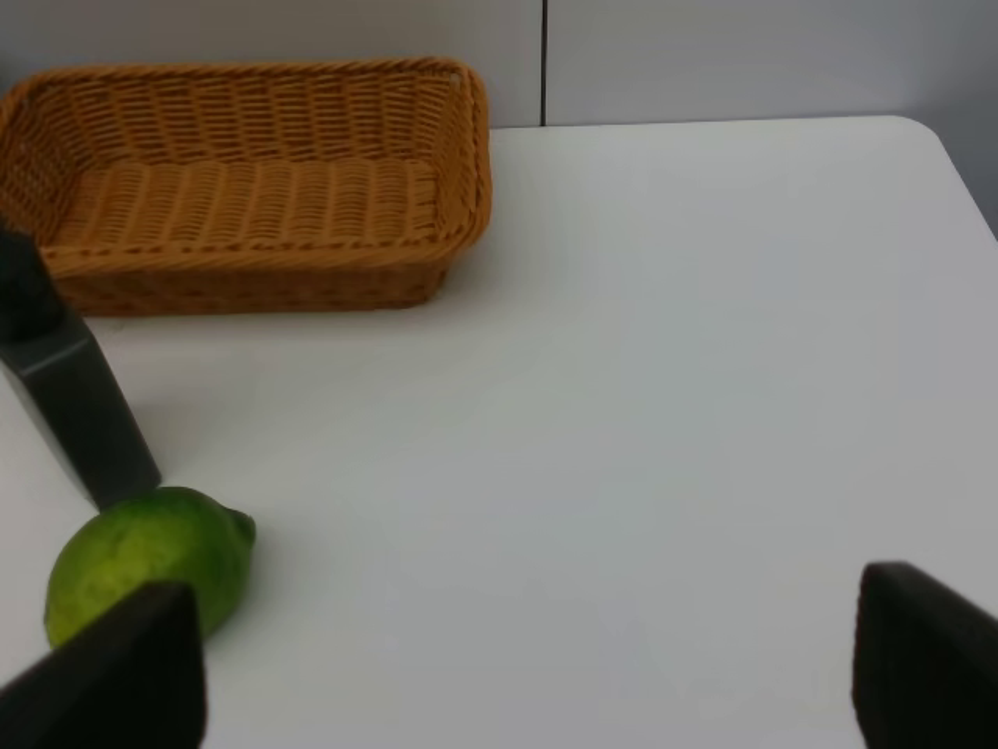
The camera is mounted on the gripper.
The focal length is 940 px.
Prompt: How far ahead, along the approach direction, is the dark grey pump bottle at (x=60, y=373) from the gripper fingers?
Response: The along-axis distance from the fingertips to the dark grey pump bottle at (x=60, y=373) works out to 25.3 cm.

Prompt: Tell me the sideways offset of the green fruit at (x=167, y=534) relative to the end effector.
Response: The left/right displacement of the green fruit at (x=167, y=534) relative to the tool tip is 13.2 cm to the left.

Prompt: With 10 cm more along my pointing direction, would I still be short of the green fruit at (x=167, y=534)? Write 1 for yes and 0 for no.
Response: 1

Prompt: Whether the dark grey pump bottle at (x=60, y=373) is to the gripper's right. Write 1 for yes and 0 for no.
Response: 0

